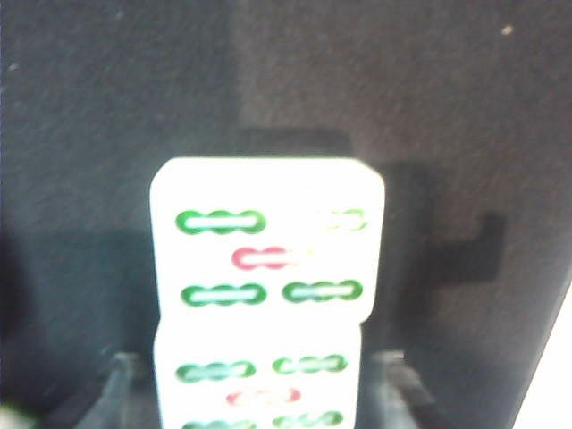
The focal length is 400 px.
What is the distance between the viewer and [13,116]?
0.287 ft

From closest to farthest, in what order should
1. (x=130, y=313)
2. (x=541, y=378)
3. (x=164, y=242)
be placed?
1. (x=164, y=242)
2. (x=130, y=313)
3. (x=541, y=378)

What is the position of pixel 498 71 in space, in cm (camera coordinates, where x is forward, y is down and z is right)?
(10.0, -3.5, 5.0)

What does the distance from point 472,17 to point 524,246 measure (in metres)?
0.066

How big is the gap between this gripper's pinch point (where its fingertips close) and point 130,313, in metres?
0.038

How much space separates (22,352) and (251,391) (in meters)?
0.065

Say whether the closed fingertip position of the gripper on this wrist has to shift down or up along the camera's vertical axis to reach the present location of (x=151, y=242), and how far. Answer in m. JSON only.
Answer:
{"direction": "up", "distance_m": 0.031}

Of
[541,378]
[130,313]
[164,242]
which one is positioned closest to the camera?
[164,242]

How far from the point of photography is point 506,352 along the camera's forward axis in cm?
13.2

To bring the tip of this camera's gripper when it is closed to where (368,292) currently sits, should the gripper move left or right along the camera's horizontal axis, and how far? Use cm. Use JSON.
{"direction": "right", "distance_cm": 2.6}

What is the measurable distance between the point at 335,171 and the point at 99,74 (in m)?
0.054

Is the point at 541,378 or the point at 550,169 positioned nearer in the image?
the point at 550,169

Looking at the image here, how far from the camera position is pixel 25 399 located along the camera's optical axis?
0.376ft

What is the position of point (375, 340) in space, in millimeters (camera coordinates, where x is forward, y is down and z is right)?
(122, 37, 25)

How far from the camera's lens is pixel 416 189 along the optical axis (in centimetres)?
10.8

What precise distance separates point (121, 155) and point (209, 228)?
2.8 centimetres

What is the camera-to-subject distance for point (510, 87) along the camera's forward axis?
0.102m

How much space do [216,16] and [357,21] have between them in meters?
0.031

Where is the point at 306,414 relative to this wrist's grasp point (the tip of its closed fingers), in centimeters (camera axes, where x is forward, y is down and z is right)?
(0.2, 0.9, 1.2)

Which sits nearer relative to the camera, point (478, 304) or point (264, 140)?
point (264, 140)

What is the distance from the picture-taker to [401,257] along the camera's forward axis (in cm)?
11.4

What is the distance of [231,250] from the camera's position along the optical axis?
3.43 inches

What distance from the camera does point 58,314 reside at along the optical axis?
105mm

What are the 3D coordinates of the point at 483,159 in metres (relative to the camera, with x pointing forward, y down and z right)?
(0.107, -0.015, 0.050)

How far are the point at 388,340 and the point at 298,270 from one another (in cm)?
5.1

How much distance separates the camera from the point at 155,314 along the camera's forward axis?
107mm

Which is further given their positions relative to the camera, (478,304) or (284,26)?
(478,304)
